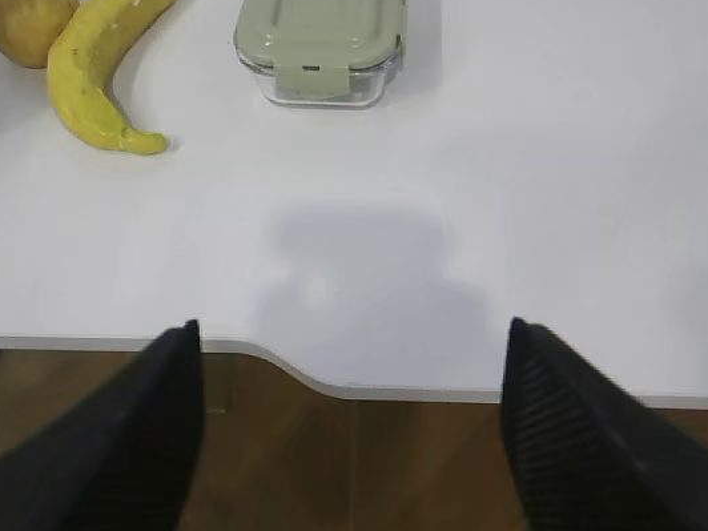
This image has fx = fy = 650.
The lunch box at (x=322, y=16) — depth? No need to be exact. 40 centimetres
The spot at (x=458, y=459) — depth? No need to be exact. 115 centimetres
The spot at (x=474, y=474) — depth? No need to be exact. 114 centimetres
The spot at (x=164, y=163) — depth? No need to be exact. 42 centimetres
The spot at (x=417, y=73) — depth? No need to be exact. 45 centimetres
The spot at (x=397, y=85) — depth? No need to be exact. 45 centimetres
